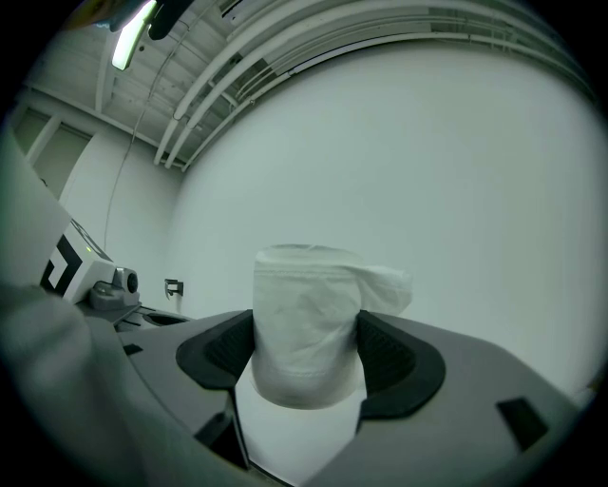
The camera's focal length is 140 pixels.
Between the surface at (187, 314) and the white toilet paper roll at (304, 323), the greater distance from the camera belongs to the surface at (187, 314).
From the camera's viewpoint, the farther of the surface at (190, 189) and the surface at (376, 183) is the surface at (190, 189).
Measured point to point, the surface at (190, 189) and the white toilet paper roll at (304, 323) are 173cm apart.
The estimated depth of the surface at (265, 131) from the camera is 65cm.
The camera is separated from the surface at (326, 282) by 7cm.
The surface at (230, 174) appears at a camera distance of 72cm.
